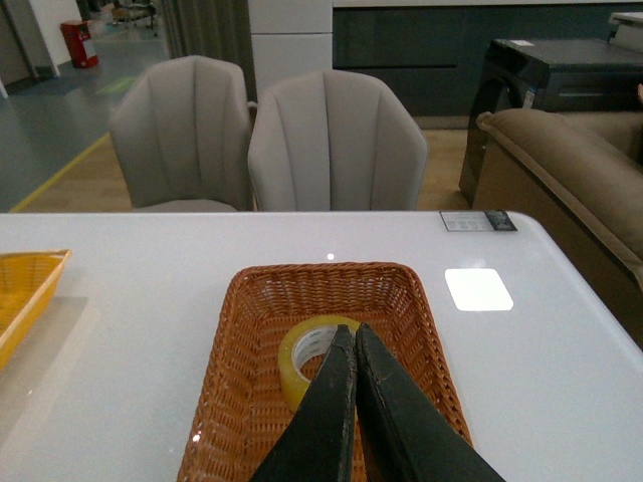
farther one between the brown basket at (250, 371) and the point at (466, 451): brown basket at (250, 371)
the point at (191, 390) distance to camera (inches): 18.2
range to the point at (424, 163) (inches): 39.9
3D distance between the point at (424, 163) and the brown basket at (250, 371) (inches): 29.3
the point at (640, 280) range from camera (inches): 32.5
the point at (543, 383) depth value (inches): 19.1
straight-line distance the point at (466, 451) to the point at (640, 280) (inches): 39.3
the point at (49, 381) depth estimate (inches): 18.9
